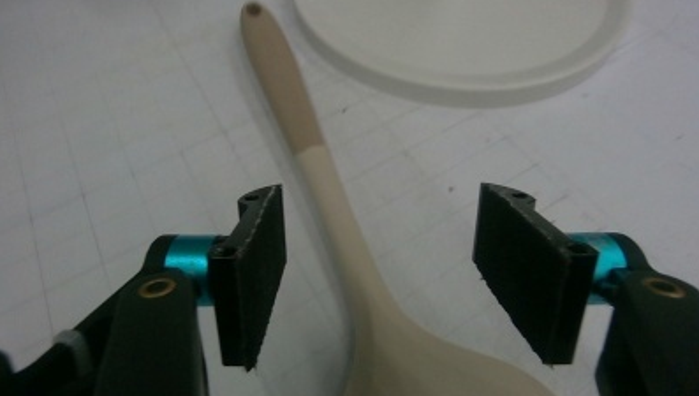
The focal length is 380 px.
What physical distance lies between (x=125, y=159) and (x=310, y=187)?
9.5 cm

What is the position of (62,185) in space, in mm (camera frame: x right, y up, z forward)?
(-138, 6, 179)

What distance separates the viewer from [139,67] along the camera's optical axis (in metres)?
0.219

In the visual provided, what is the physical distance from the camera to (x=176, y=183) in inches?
7.04

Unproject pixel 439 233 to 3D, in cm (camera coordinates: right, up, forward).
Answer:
(3.8, -1.5, 16.5)

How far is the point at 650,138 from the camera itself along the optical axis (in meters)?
0.191

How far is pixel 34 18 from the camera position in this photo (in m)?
0.244

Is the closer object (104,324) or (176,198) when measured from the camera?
(104,324)

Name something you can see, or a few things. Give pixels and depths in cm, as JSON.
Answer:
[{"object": "wooden spatula", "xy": [338, 226], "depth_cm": 16.6}]

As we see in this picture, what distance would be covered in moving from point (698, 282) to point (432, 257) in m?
0.105

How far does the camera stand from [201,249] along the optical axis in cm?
7.7

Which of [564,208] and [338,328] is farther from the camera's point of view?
[564,208]

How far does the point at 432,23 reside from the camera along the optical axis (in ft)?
0.715

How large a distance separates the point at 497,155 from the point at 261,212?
13.7 cm

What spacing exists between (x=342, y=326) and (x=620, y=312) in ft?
0.327

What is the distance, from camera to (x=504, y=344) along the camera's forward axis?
0.143 metres

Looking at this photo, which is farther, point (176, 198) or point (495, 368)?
point (176, 198)

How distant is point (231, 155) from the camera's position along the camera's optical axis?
187 mm
